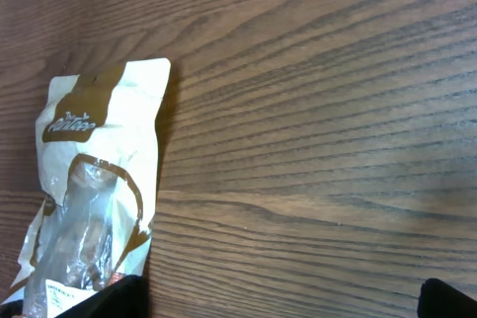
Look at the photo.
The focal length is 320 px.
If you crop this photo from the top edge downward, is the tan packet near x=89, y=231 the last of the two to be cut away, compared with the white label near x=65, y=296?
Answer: No
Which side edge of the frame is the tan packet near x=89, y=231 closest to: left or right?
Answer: Left
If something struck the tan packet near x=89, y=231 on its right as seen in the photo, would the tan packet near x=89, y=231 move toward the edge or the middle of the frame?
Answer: The edge
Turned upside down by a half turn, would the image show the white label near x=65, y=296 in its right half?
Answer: Yes
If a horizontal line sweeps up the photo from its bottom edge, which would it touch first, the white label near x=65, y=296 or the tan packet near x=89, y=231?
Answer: The white label
